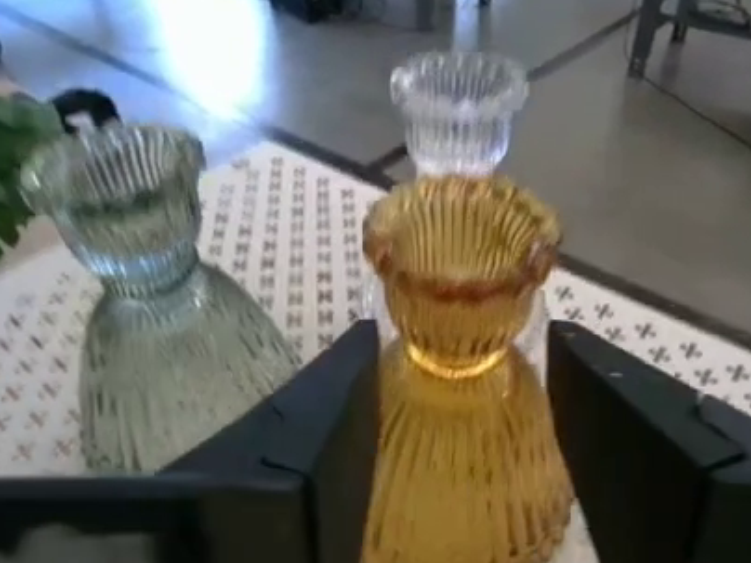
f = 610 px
Estimate the sideways and vertical offset of the gold candle stick holder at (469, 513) from the gripper's line of sight.
=> Left 0.0 cm / down 3.8 cm.
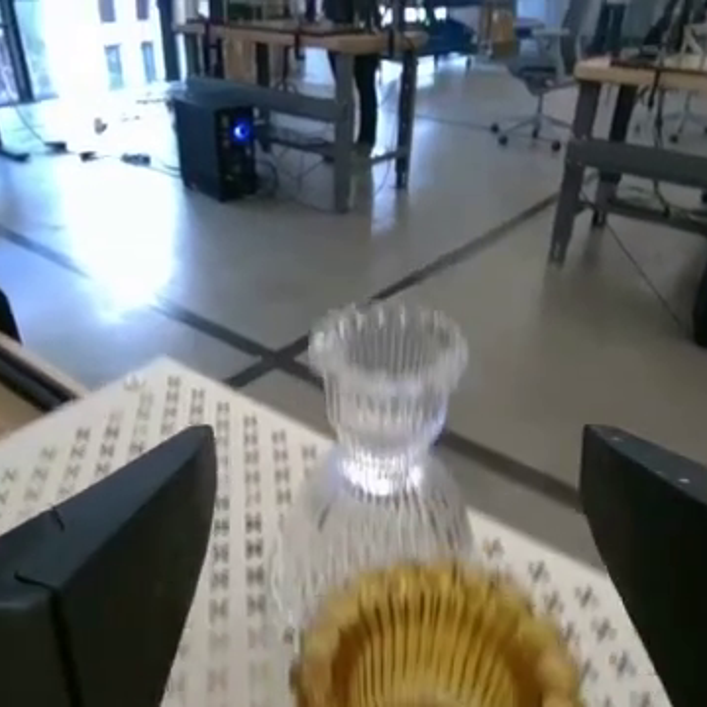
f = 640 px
Estimate the sideways and vertical offset of the amber holder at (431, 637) from the gripper's line of sight.
=> Right 0.1 cm / down 1.6 cm.
